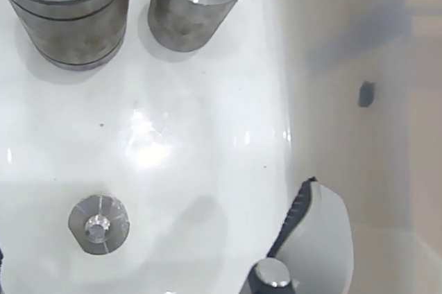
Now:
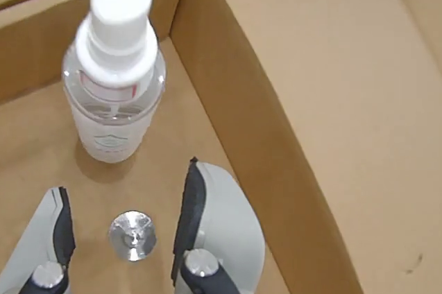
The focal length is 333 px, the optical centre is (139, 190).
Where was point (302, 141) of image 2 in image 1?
out of view
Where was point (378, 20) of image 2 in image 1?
out of view
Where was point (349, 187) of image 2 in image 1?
out of view
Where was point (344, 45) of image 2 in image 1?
out of view
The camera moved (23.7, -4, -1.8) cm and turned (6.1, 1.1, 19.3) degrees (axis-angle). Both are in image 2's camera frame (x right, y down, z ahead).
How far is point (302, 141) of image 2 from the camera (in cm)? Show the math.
Match in image 1: out of view, so can't triangulate
Estimated depth ≈ 15.7 cm
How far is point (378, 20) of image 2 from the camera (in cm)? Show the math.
Match in image 1: out of view, so can't triangulate
Estimated depth ≈ 22.4 cm
